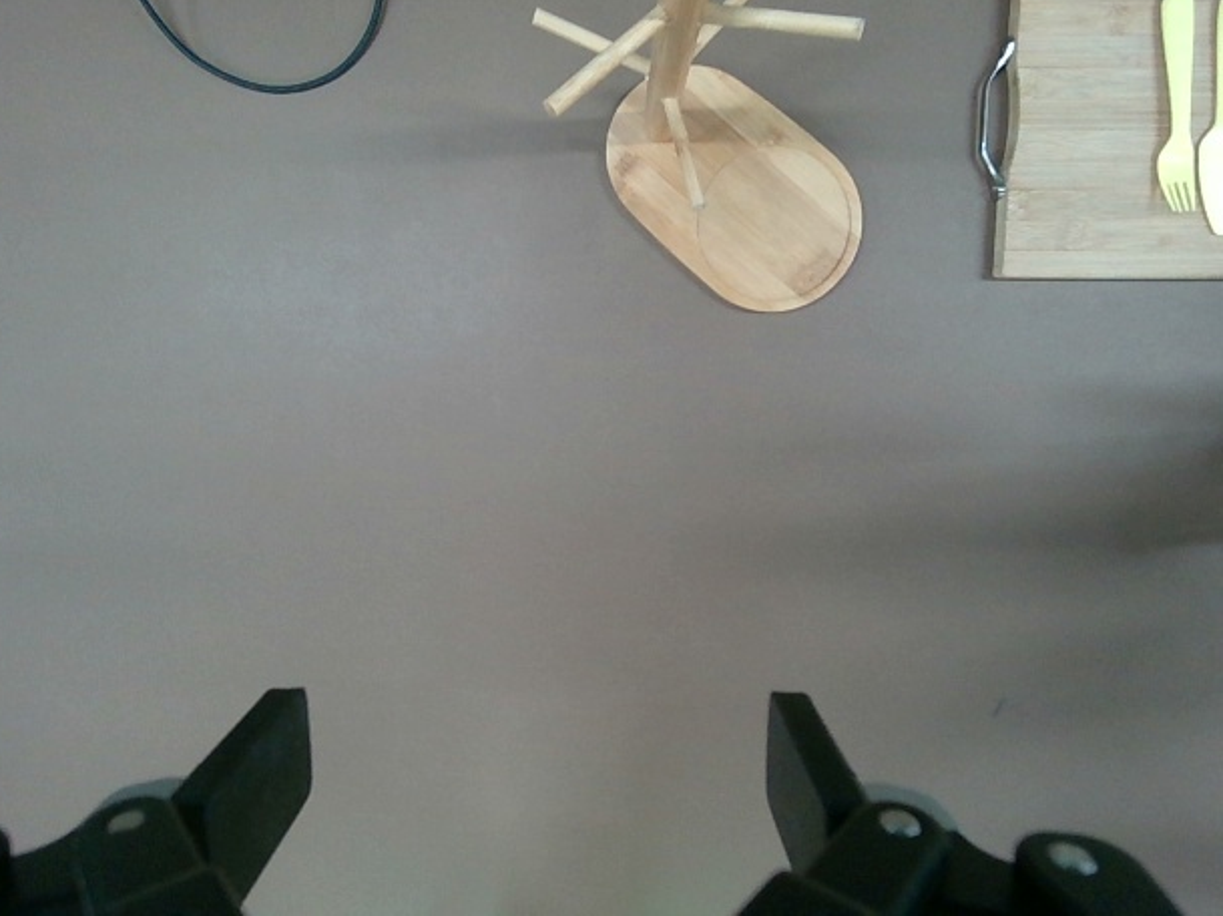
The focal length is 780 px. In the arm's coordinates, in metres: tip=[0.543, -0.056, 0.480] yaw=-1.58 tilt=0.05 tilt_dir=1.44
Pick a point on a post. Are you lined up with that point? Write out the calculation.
Post: at (671, 43)
Going straight down, the gripper lands at: (602, 469)
Offset right in the image ≈ 0.047 m
Offset up in the image ≈ 0.249 m
Image right, in the arm's axes = (cos(yaw), sin(yaw)) = (cos(-1.58), sin(-1.58)) = (-0.009, -1.000)
Image up, in the arm's axes = (-sin(yaw), cos(yaw)) = (1.000, -0.009)
Move = offset right * image right + offset up * image up = 0.047 * (-0.009, -1.000) + 0.249 * (1.000, -0.009) = (0.249, -0.049) m
Goal = tip + move = (0.543, -0.056) + (0.249, -0.049) = (0.792, -0.105) m
Distance to move = sqrt(0.249^2 + (-0.049)^2) = 0.254 m
Lined up (within 0.02 m)? 0.254 >= 0.02, so no
